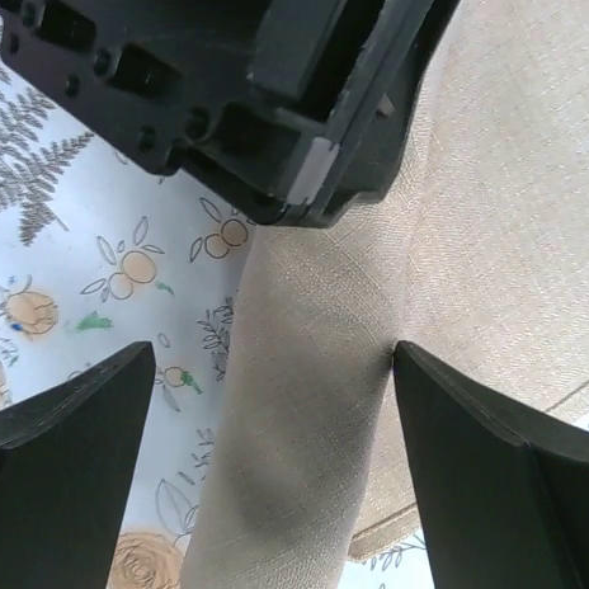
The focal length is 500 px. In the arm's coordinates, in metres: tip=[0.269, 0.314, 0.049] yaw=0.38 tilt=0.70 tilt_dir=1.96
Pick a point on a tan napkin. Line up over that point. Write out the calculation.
Tan napkin: pixel (521, 251)
Going straight down, the gripper lands at: (272, 351)
Gap right in the picture ≈ 0.088 m
Gap up in the picture ≈ 0.028 m
Picture right, in the arm's axes = (cos(yaw), sin(yaw)) = (cos(0.38), sin(0.38)) = (0.929, 0.371)
Picture up, in the arm's axes = (-sin(yaw), cos(yaw)) = (-0.371, 0.929)
Move = gap right × picture right + gap up × picture up = 0.088 × (0.929, 0.371) + 0.028 × (-0.371, 0.929) = (0.071, 0.059) m
New position = tip + move = (0.269, 0.314) + (0.071, 0.059) = (0.340, 0.373) m
Length of the move = √(0.071² + 0.059²) = 0.092 m
Lined up before moving (within 0.02 m)? 0.092 ≥ 0.02, so no
